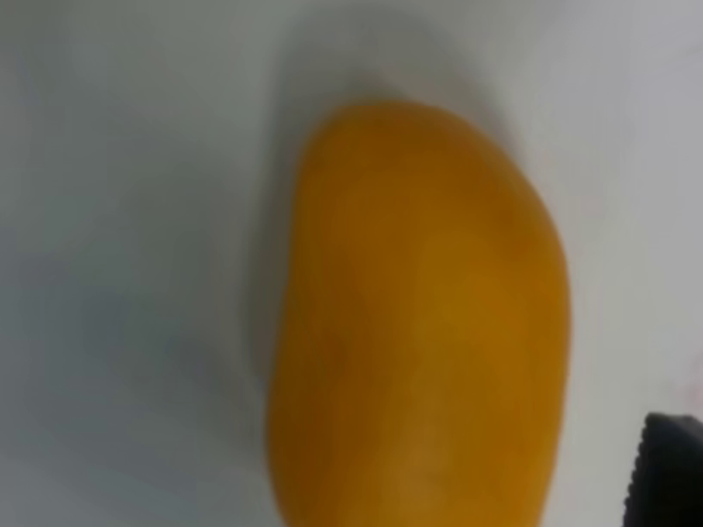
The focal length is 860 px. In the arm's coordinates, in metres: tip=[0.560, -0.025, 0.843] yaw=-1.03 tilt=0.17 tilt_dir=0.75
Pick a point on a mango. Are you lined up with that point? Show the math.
Mango: at (416, 347)
Spot straight below the gripper: (302, 345)
Gap right in the picture ~ 0.021 m
Gap up in the picture ~ 0.004 m
Picture right, in the arm's axes = (cos(yaw), sin(yaw)) = (cos(-1.03), sin(-1.03)) = (0.515, -0.857)
Picture up, in the arm's axes = (-sin(yaw), cos(yaw)) = (0.857, 0.515)
Move = gap right * picture right + gap up * picture up = 0.021 * (0.515, -0.857) + 0.004 * (0.857, 0.515) = (0.014, -0.016) m
Goal = tip + move = (0.560, -0.025) + (0.014, -0.016) = (0.574, -0.041) m
Distance to move = sqrt(0.014**2 + (-0.016)**2) = 0.021 m
Lined up (within 0.02 m)? 0.021 >= 0.02, so no
